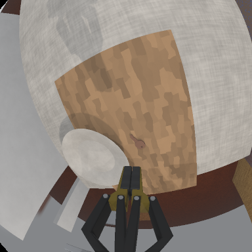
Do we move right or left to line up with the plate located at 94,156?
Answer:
left
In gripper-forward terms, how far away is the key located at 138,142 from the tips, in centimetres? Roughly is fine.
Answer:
8
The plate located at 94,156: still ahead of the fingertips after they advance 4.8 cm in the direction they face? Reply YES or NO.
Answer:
YES
